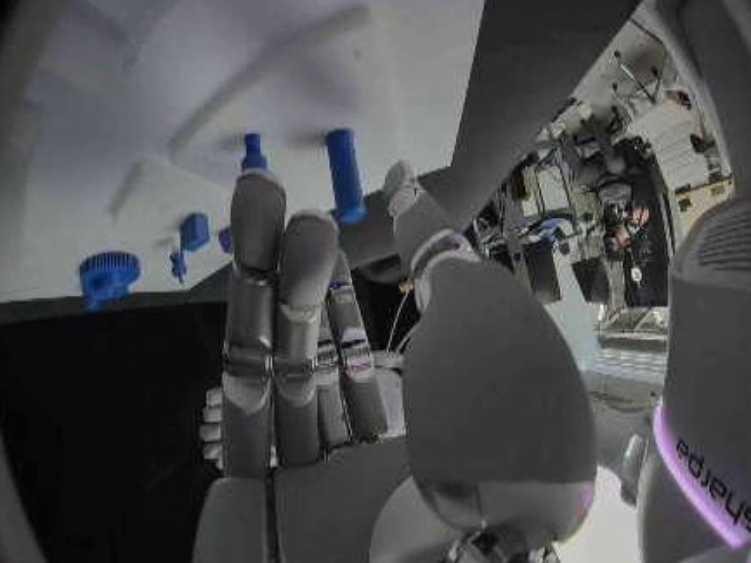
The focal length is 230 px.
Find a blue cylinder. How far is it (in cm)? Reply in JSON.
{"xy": [339, 141], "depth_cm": 11.8}
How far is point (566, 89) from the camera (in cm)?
12.0
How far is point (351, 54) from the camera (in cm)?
7.8
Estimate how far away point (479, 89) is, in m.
0.123
